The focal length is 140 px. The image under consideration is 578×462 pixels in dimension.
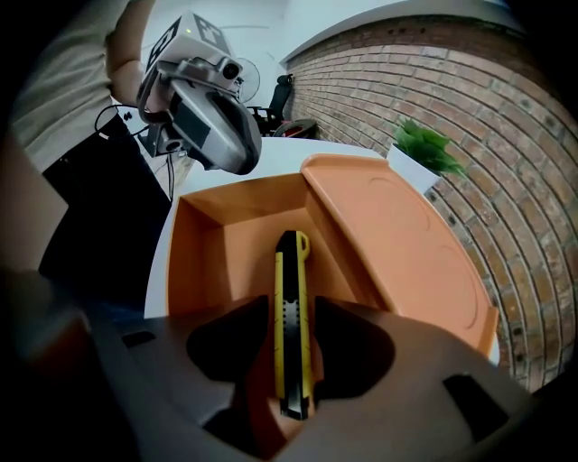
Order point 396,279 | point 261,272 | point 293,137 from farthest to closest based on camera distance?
point 293,137
point 261,272
point 396,279

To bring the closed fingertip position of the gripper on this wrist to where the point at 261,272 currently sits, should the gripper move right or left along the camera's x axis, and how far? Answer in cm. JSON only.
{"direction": "left", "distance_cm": 2.3}

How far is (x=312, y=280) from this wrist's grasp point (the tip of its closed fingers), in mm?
38

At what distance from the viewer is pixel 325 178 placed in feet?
0.415

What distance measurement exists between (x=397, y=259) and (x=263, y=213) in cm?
14.6

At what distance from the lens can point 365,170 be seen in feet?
0.482

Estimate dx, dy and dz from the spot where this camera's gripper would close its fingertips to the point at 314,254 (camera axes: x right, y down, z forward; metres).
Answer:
(0.033, -0.026, 0.042)

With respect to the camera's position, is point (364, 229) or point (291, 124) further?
point (291, 124)

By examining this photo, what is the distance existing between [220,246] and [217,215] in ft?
0.118

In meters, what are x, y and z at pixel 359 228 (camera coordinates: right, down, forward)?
(0.051, -0.001, 0.095)

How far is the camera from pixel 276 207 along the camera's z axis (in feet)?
0.547

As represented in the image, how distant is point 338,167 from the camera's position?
140 mm

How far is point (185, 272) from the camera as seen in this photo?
3.52 inches

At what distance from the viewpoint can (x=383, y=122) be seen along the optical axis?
0.481 meters

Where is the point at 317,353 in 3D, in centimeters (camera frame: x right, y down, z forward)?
(2.2, 10.6, 9.3)

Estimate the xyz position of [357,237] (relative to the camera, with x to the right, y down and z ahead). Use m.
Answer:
(0.046, 0.005, 0.091)

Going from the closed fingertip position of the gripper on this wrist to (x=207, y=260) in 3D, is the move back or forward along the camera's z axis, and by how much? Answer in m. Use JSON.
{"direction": "forward", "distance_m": 0.025}

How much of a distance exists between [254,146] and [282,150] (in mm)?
257

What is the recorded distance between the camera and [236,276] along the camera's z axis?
12.6 cm

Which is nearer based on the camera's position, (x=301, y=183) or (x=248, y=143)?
(x=248, y=143)

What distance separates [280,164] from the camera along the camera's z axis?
0.880 ft

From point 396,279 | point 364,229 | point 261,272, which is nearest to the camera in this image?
point 396,279

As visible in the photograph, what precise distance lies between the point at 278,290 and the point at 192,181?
0.238 metres

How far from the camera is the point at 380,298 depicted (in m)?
0.075

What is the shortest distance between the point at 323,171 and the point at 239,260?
0.128m

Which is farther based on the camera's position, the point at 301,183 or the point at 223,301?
the point at 301,183

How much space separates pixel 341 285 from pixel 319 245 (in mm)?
50
